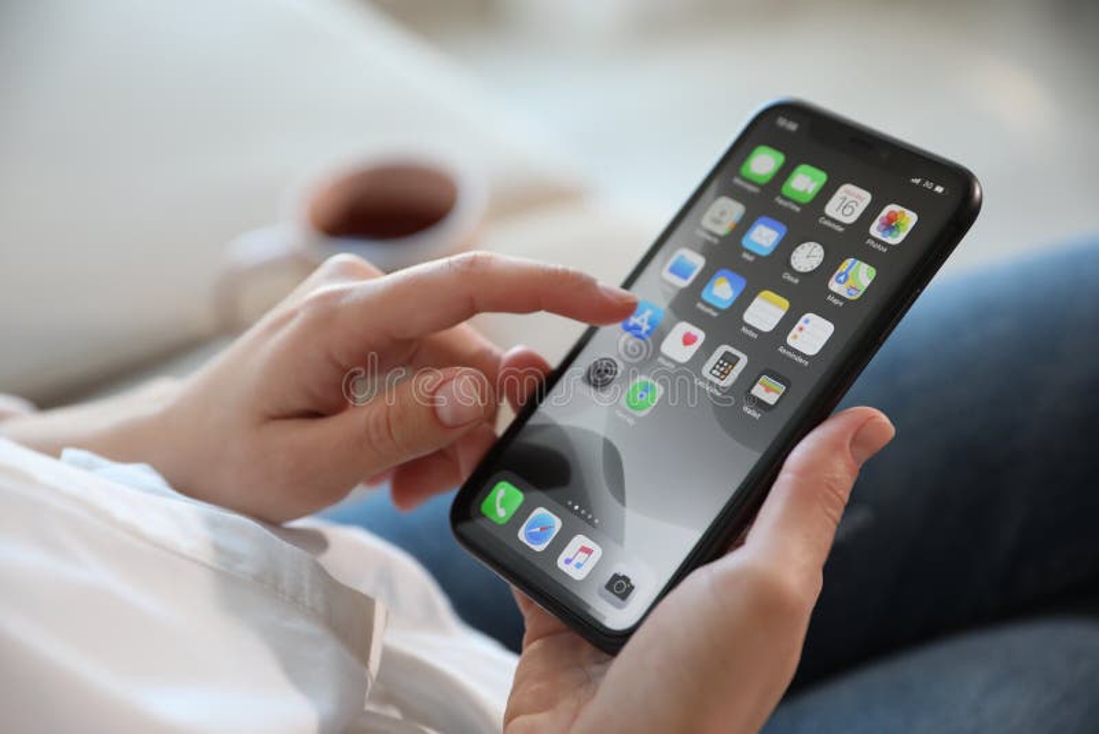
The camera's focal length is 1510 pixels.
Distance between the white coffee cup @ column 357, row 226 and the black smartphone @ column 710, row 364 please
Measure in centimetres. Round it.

I get 16 cm.

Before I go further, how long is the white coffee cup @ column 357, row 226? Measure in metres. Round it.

I'd put the white coffee cup @ column 357, row 226 at 0.09 m.

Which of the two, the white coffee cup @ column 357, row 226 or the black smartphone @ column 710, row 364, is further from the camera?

Looks like the white coffee cup.

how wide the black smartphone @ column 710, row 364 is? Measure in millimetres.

Best guess: 60 mm.

